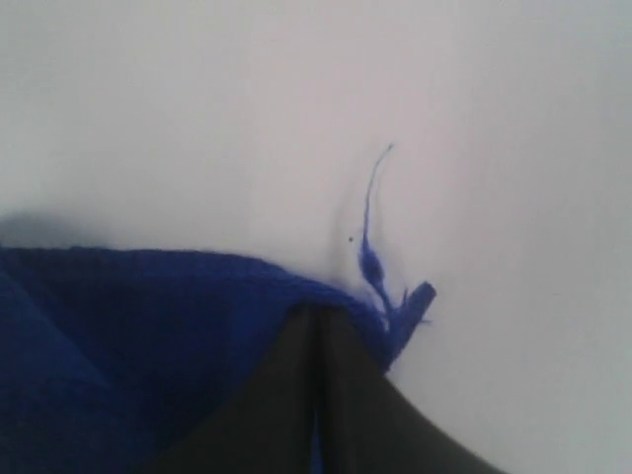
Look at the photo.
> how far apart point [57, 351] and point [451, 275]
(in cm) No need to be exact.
10 centimetres
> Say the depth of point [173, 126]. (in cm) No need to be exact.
12 centimetres
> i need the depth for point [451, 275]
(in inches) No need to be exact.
5 inches
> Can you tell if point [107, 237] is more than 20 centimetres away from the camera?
no
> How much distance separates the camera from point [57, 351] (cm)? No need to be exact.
12 centimetres
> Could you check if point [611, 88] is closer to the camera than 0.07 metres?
no
